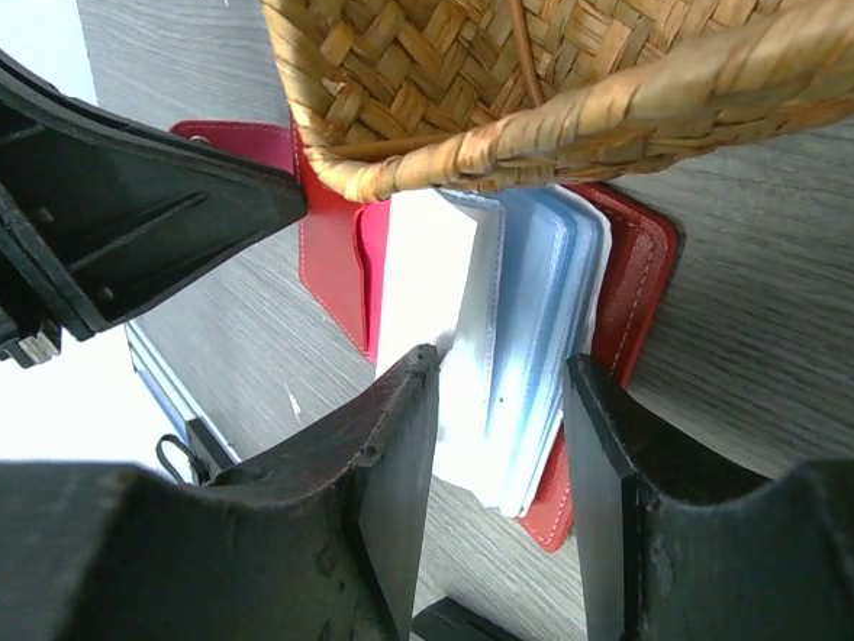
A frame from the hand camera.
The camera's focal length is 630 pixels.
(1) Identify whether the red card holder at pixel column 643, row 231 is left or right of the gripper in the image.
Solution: The red card holder at pixel column 643, row 231? right.
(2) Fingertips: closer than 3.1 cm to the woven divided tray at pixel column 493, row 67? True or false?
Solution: false
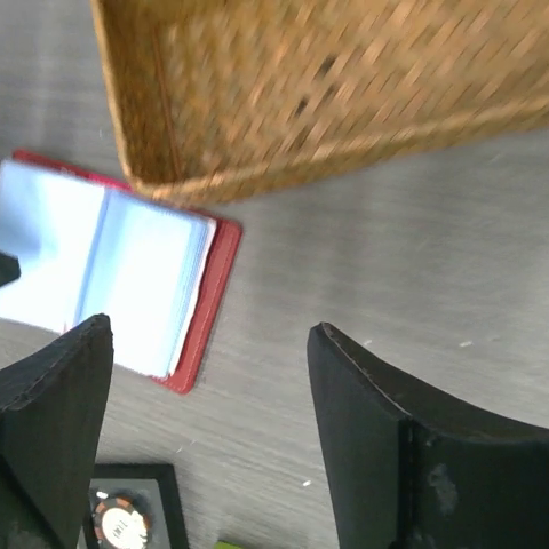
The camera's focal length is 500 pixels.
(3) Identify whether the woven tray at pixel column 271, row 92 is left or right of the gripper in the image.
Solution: The woven tray? right.
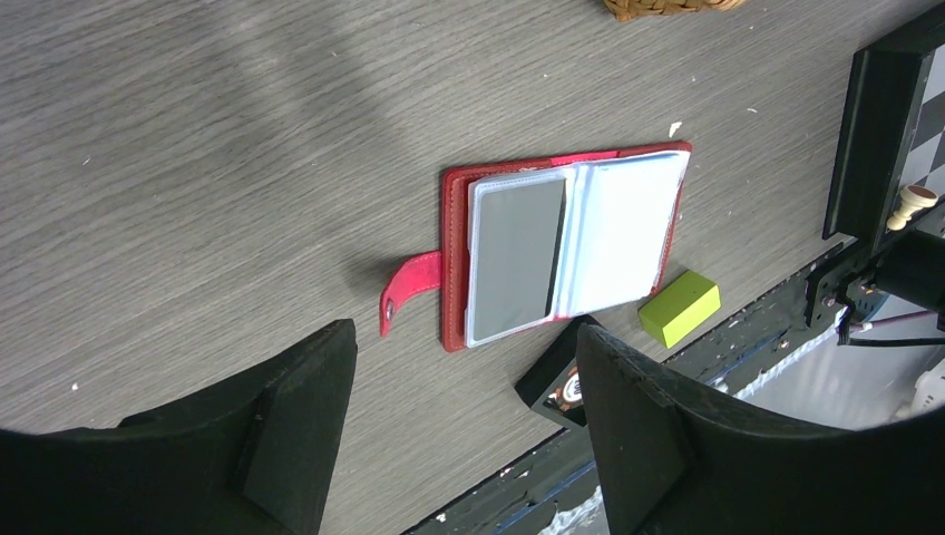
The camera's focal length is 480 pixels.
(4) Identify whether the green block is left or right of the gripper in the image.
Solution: The green block? right.
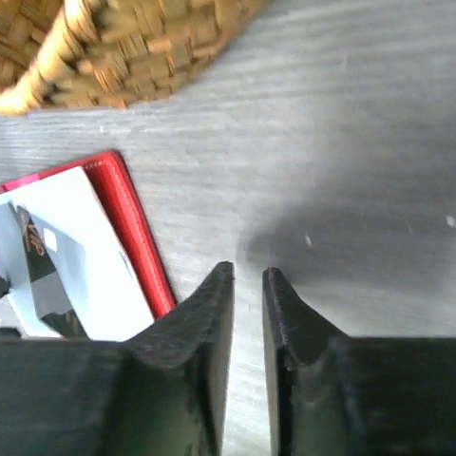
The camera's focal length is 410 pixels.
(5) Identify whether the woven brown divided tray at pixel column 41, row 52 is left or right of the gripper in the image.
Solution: The woven brown divided tray? left.
